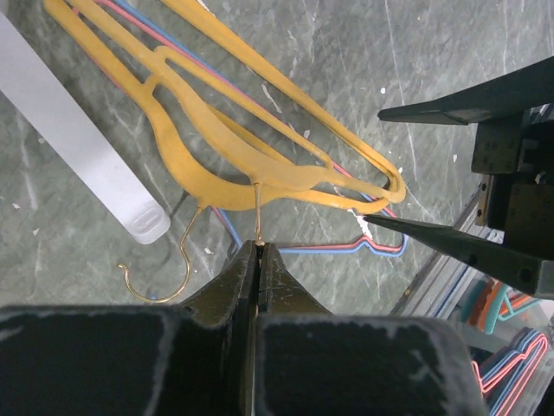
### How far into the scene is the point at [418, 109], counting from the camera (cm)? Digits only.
23.2

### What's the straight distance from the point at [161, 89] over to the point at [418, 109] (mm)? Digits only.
188

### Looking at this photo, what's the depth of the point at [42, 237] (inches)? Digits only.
9.2

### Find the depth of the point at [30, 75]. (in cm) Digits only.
20.1

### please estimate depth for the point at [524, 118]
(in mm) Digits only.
188

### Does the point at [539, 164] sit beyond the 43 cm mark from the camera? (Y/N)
N

